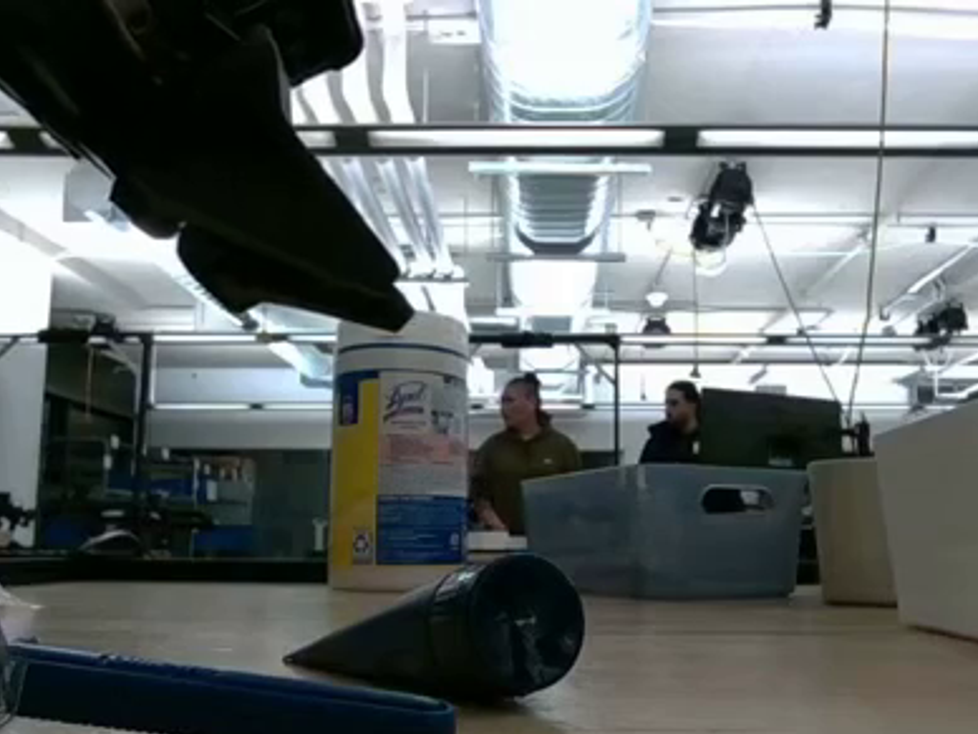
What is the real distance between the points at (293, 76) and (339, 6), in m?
0.04
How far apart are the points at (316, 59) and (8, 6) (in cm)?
14.2
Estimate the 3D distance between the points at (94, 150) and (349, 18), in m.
0.11
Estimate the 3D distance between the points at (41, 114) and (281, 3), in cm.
9.0
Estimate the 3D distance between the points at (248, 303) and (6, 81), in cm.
11.4
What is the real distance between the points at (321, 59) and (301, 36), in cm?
1.5
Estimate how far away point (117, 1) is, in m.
0.21
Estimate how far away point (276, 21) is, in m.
0.29
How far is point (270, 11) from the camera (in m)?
0.29
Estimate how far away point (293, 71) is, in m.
0.32
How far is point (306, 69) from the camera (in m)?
0.33
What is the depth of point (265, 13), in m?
0.28
